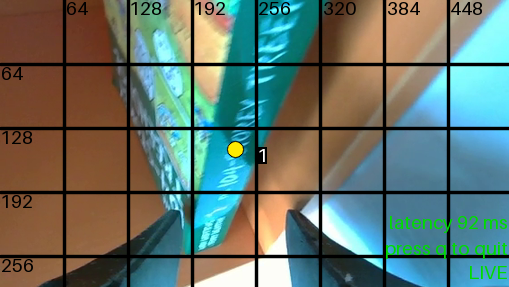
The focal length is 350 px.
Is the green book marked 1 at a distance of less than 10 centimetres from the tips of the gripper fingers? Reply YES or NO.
YES

